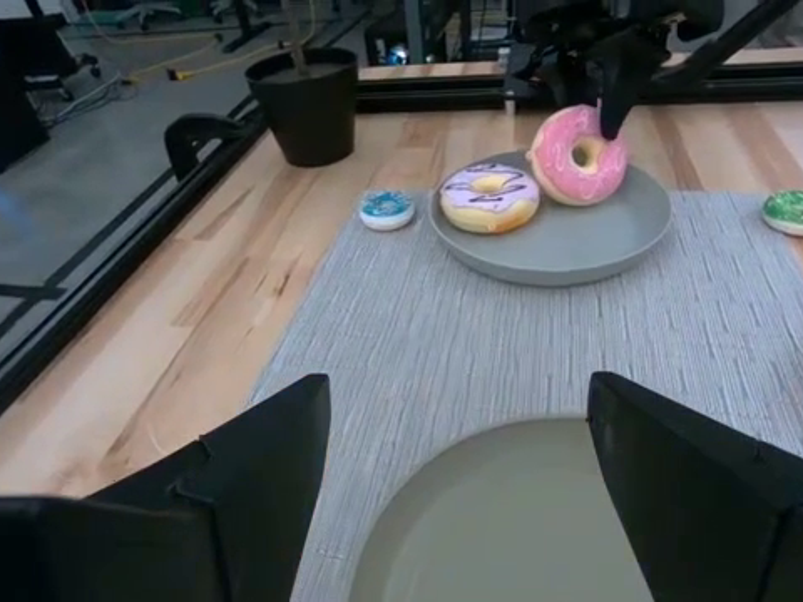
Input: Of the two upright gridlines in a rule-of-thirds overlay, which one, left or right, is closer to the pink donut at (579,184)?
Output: right
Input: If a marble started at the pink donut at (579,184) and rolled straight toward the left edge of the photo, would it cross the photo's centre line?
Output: yes
